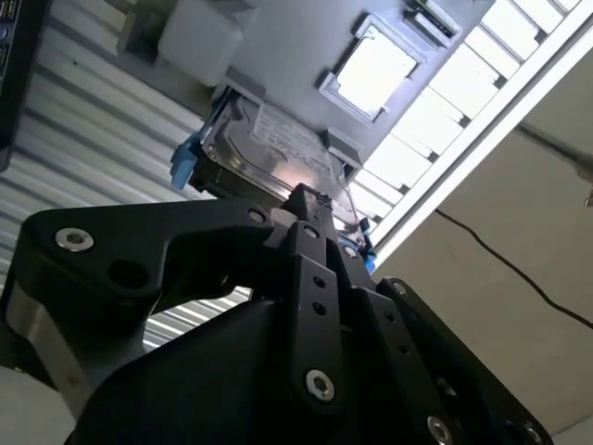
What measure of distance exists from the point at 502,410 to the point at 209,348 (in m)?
0.067

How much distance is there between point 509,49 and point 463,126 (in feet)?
0.216

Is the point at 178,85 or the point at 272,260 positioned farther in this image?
the point at 178,85

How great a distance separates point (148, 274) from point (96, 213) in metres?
0.021

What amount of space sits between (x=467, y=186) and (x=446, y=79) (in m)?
0.986

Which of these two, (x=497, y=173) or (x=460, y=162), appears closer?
(x=460, y=162)

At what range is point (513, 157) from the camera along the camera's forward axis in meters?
1.123

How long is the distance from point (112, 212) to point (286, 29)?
0.791ft

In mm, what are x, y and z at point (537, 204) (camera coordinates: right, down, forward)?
(816, -55, 1221)

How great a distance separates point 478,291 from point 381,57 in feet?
4.592

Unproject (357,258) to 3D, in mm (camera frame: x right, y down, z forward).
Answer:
(22, 13, 128)

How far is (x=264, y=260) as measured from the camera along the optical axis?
0.112 metres

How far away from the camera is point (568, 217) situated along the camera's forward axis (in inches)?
49.18

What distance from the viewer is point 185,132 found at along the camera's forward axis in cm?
32.4

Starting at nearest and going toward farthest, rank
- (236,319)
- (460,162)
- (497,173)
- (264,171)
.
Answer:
(236,319) → (264,171) → (460,162) → (497,173)

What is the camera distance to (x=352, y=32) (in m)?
0.276

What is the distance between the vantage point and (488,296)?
1.450 metres

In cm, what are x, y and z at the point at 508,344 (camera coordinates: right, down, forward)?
(94.3, 54.6, 160.7)

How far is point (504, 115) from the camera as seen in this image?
12.37 inches

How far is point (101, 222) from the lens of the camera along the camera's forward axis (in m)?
0.080

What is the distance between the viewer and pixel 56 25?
281 mm

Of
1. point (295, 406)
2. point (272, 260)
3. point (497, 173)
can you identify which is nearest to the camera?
point (295, 406)

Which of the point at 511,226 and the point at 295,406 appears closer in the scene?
the point at 295,406
